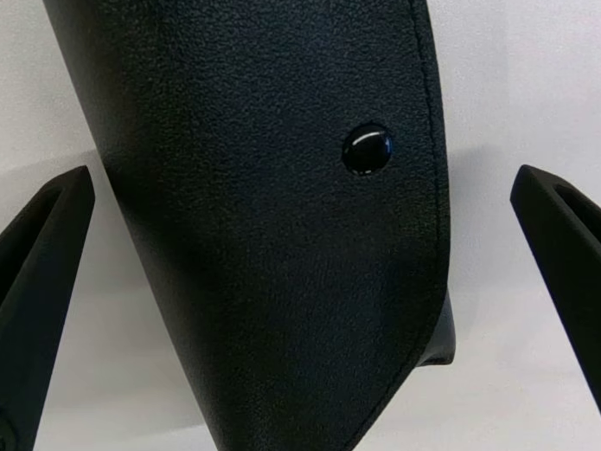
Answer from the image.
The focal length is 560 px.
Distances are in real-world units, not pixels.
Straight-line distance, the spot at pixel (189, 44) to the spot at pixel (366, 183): 41 mm.
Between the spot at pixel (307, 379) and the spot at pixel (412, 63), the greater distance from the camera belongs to the spot at pixel (307, 379).
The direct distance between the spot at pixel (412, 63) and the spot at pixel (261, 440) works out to 89 mm.
